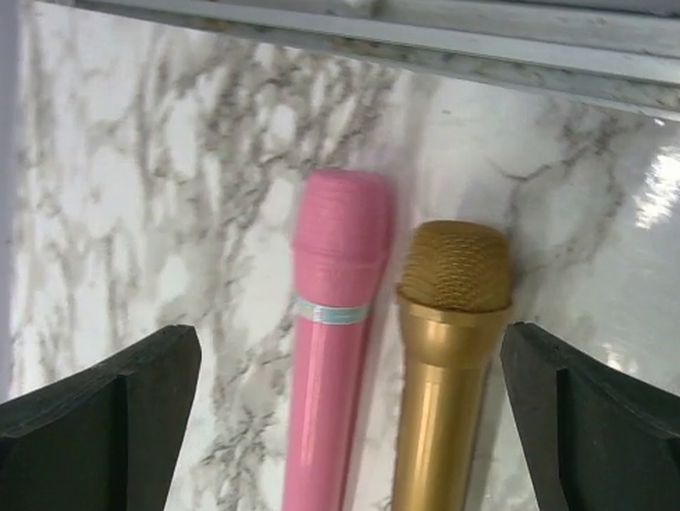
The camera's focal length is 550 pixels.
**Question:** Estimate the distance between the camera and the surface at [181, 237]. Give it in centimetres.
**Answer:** 39.3 centimeters

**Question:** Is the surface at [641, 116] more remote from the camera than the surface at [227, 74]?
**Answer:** Nope

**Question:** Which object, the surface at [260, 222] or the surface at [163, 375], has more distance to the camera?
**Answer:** The surface at [260, 222]

